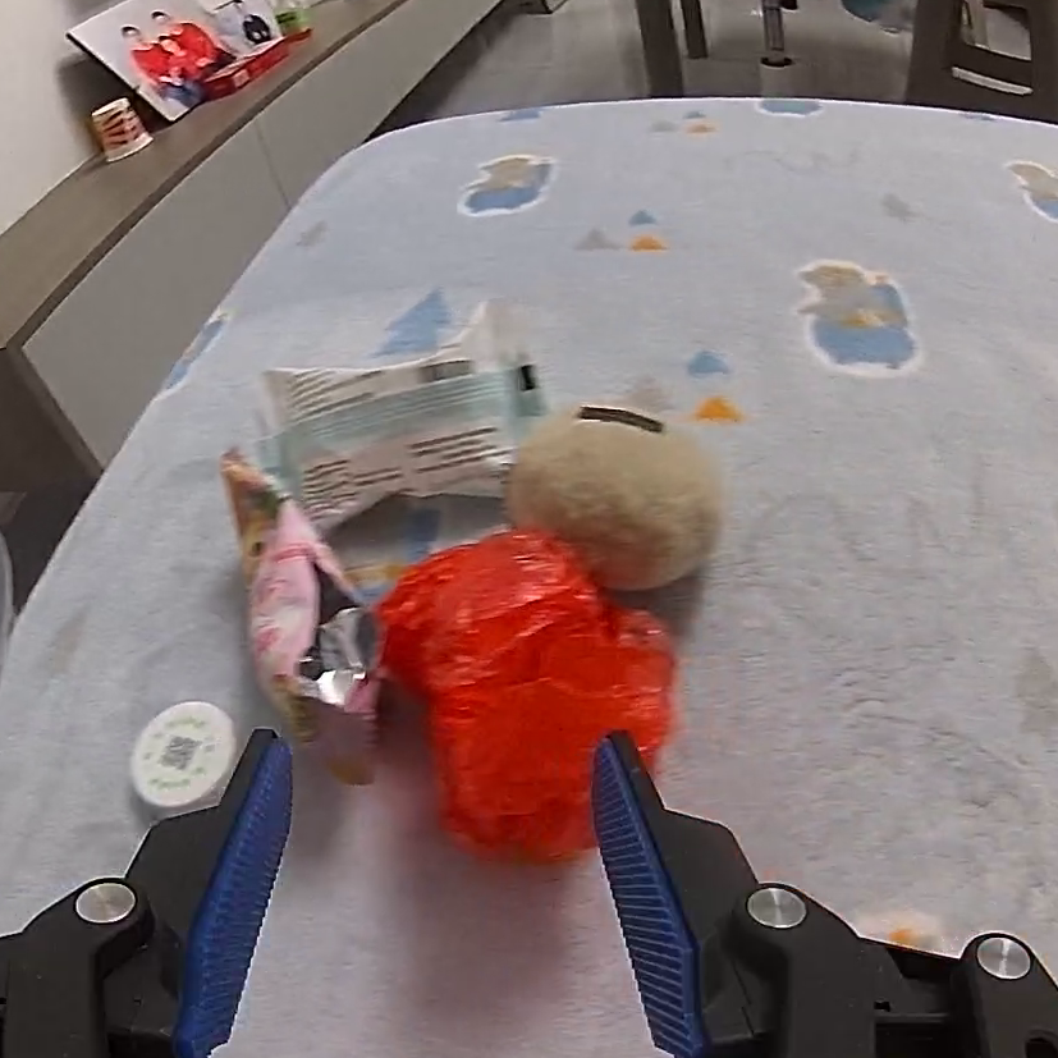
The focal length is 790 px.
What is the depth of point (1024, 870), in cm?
15.5
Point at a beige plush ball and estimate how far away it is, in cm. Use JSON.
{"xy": [623, 503], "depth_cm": 19.8}
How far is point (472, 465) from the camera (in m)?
0.265
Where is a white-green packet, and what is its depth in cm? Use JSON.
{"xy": [399, 433], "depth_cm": 26.5}
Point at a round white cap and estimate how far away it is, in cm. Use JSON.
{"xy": [184, 755], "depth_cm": 23.2}
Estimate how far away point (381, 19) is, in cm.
126.3
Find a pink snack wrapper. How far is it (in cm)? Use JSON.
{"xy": [297, 599], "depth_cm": 21.3}
